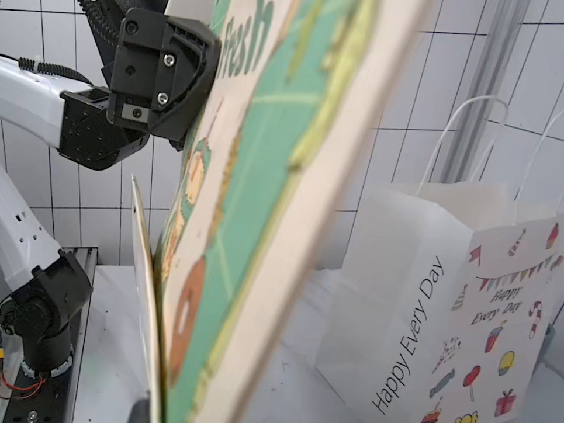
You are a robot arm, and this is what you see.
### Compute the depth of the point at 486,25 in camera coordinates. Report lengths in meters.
0.836

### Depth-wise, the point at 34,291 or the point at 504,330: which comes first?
point at 34,291

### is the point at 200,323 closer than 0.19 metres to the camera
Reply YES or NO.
YES.

